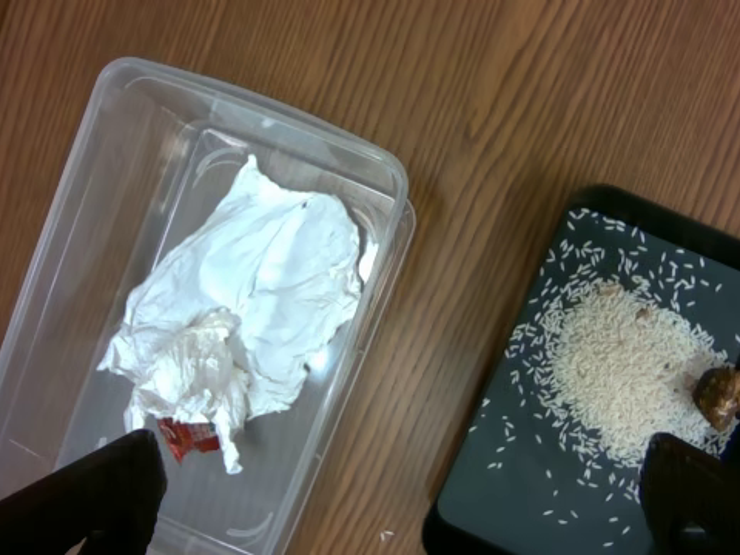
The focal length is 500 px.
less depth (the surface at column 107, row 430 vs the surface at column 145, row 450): The surface at column 145, row 450
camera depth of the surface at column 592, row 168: 13.7 inches
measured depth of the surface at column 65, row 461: 15.8 inches
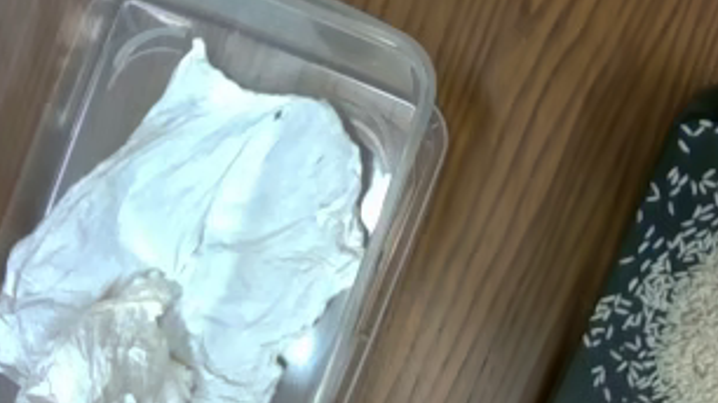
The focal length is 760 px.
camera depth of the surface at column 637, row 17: 13.9 inches
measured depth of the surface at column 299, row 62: 14.6 inches
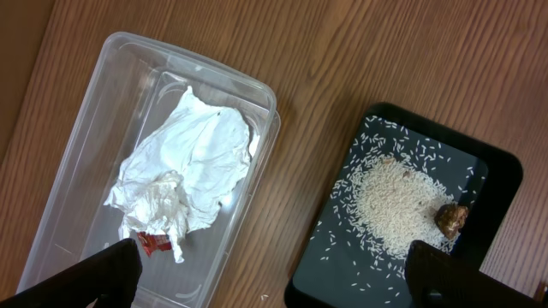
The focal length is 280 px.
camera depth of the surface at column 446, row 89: 13.7 inches
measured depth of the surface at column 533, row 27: 13.3 inches
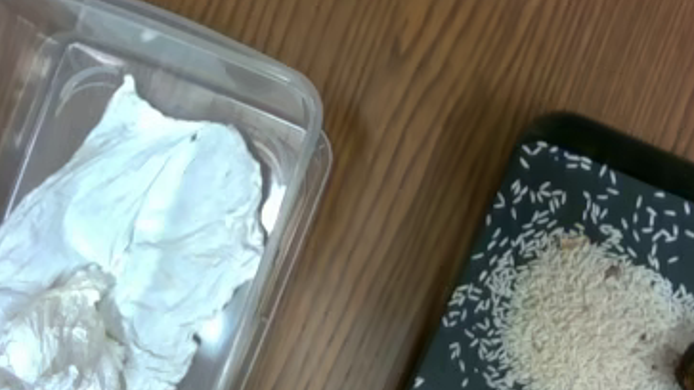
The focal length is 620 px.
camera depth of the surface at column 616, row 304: 14.0 inches
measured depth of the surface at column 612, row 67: 14.4 inches
